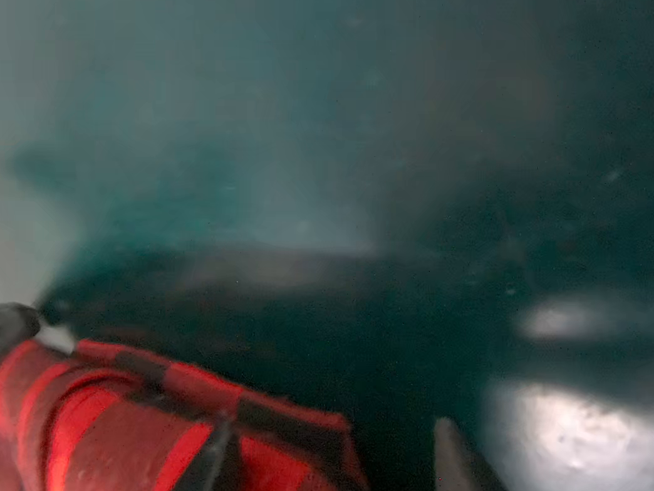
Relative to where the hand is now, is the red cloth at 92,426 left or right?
left
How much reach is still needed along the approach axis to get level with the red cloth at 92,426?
2.5 centimetres
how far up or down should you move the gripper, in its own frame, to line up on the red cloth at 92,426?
down: 2.6 centimetres
